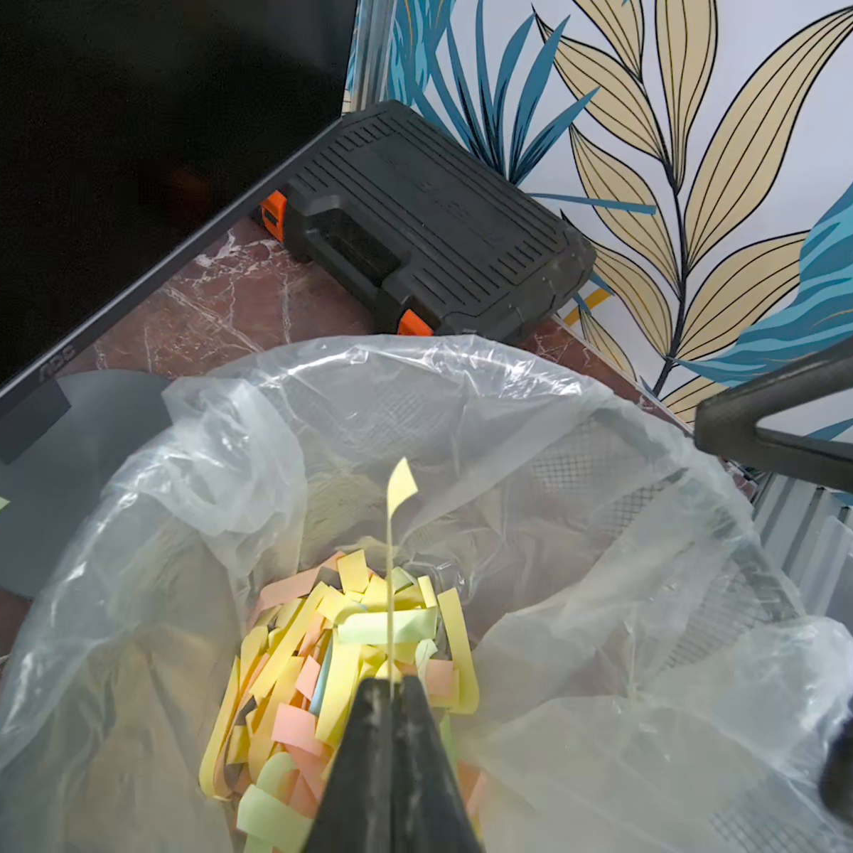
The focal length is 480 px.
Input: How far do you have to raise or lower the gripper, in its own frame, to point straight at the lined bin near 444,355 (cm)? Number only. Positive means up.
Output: 2.7
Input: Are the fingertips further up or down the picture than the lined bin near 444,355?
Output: down
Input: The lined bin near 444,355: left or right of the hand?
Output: right
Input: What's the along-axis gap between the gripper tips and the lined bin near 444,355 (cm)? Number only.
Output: 11.2
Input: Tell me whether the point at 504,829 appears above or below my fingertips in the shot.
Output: below
